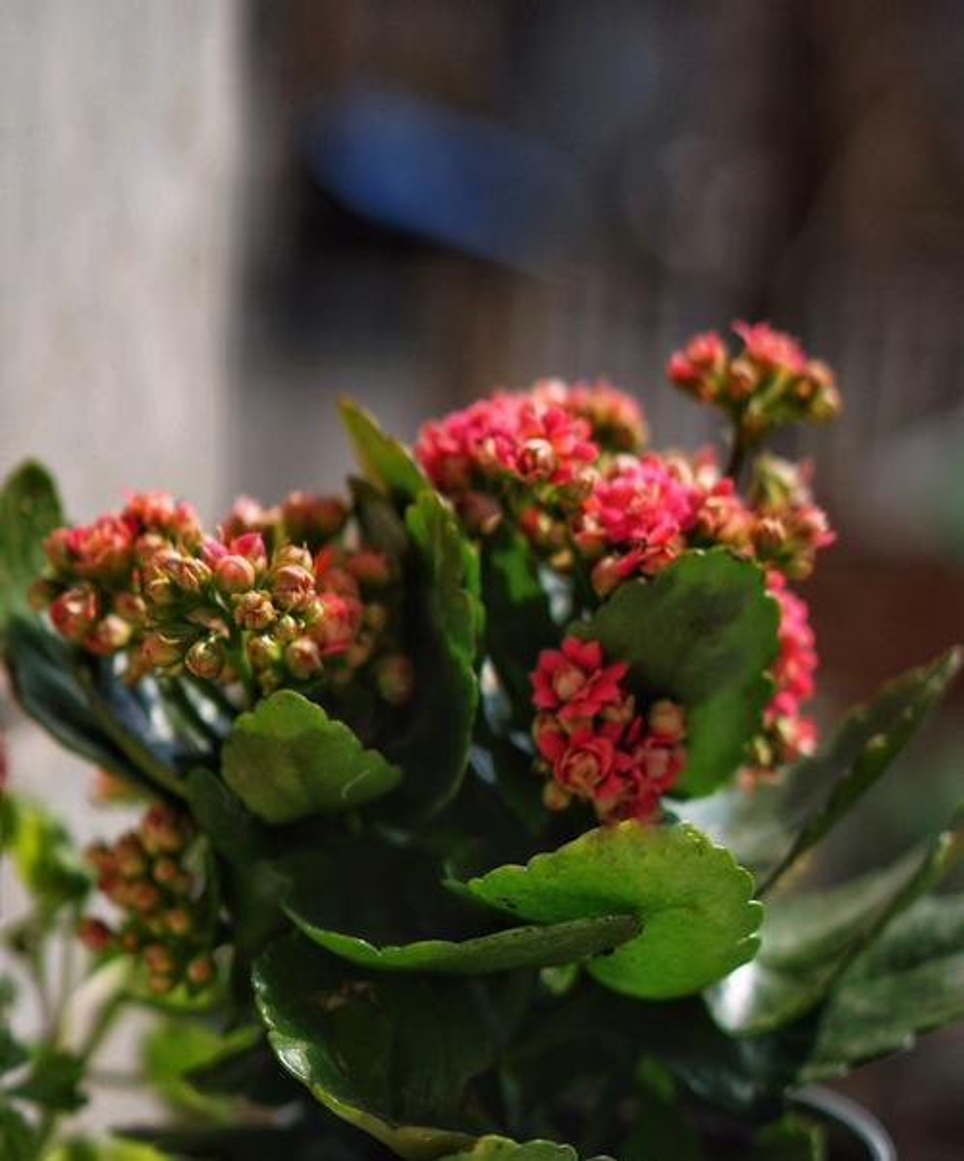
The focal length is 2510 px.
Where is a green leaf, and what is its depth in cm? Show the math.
Position in the image: (482, 947)
Edges: (309, 936), (637, 932)
Size in pixels = sqrt((637 - 309)^2 + (936 - 932)^2) = 328 px
Actual size: about 5.5 cm
Depth = focal length * actual size / size in pixels = 2510 * 5.5 / 328 = 42.1 cm
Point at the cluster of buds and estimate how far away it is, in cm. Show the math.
Position in the image: (226, 596)
Edges: (49, 573), (388, 616)
Size in pixels = sqrt((388 - 49)^2 + (616 - 573)^2) = 342 px
Actual size: about 6.0 cm
Depth = focal length * actual size / size in pixels = 2510 * 6.0 / 342 = 44.0 cm
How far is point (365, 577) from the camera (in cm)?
46.9
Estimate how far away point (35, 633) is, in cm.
48.7
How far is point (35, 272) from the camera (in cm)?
64.4
